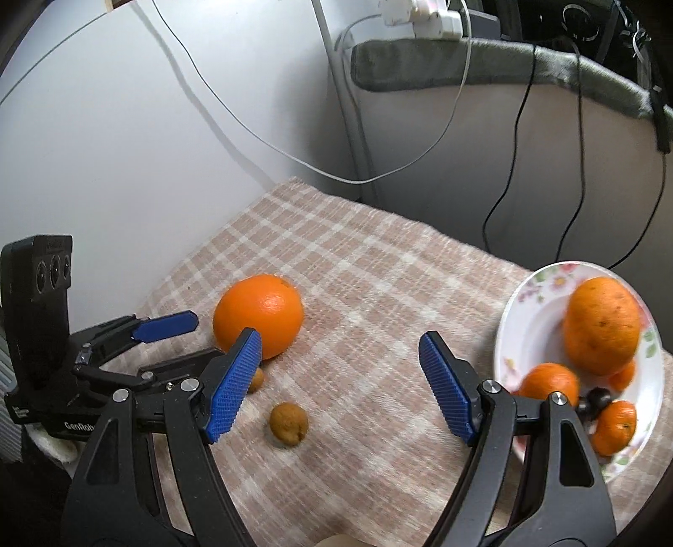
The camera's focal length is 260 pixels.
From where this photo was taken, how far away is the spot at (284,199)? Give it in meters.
Depth: 0.36 meters.
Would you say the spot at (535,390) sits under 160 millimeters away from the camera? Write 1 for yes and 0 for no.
1
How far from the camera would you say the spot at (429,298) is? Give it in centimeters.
Roughly 21 centimeters.
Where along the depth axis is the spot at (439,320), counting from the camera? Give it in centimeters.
I'd say 19 centimeters.
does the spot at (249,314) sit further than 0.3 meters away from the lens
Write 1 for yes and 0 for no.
0
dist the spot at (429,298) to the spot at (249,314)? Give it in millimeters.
Best guess: 142 millimeters.
